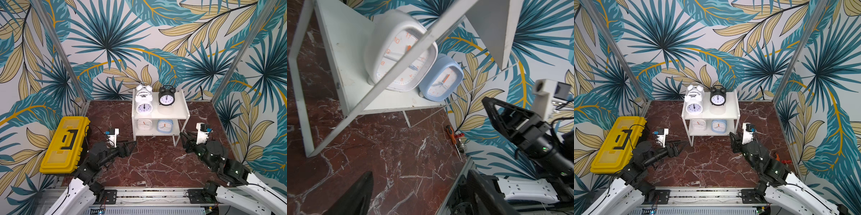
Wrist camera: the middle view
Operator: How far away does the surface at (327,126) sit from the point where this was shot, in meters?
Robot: Its depth is about 0.235 m.
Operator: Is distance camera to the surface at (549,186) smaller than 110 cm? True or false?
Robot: True
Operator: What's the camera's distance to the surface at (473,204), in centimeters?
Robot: Depth: 8.8 cm.
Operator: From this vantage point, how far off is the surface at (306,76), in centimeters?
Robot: Estimated at 24.1 cm.
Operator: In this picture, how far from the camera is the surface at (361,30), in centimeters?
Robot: Maybe 20.3 cm.
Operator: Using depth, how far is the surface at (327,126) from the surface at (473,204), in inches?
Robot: I'd say 11.3 in.
